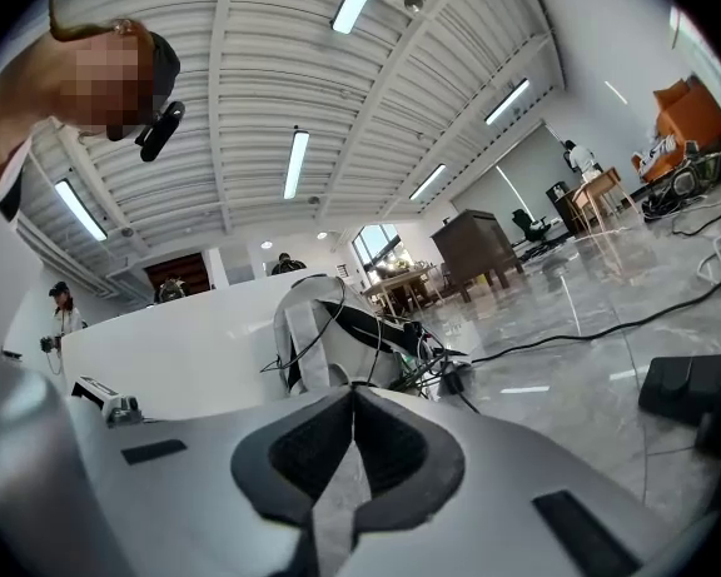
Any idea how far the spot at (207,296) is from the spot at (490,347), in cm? 102.9
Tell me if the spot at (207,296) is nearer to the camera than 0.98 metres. Yes
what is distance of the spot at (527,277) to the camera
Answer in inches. 53.1
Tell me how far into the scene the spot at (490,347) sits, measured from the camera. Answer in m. 0.502
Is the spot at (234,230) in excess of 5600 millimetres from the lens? No
